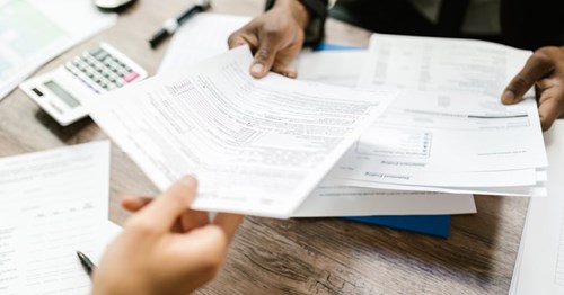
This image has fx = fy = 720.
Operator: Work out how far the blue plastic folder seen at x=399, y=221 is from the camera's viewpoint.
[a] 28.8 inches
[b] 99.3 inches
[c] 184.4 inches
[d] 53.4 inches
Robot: [a]
